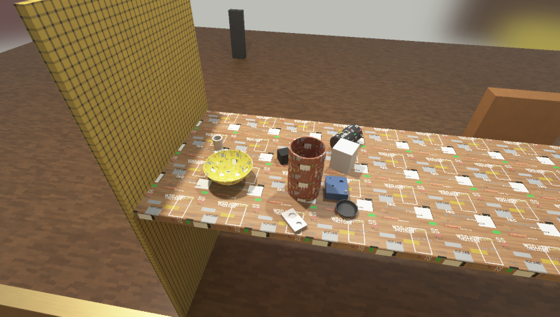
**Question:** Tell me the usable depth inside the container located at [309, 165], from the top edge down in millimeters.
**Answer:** around 162 millimetres

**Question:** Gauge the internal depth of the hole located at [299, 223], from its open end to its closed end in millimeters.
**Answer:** around 6 millimetres

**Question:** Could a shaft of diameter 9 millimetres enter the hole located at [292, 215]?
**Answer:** yes

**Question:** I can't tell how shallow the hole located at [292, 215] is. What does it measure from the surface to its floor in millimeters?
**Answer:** around 4 millimetres

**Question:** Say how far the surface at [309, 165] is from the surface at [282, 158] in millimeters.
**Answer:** around 214 millimetres

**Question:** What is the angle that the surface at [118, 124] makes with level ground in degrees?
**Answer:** around 90°

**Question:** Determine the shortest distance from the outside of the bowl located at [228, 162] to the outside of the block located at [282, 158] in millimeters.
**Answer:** around 104 millimetres

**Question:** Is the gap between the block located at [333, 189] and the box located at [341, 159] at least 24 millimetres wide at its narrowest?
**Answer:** yes

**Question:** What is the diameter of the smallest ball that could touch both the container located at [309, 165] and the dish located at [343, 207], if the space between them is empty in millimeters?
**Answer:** around 62 millimetres

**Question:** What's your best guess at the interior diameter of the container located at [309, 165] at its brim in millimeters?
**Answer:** around 94 millimetres

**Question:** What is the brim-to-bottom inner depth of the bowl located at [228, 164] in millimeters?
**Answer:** around 51 millimetres

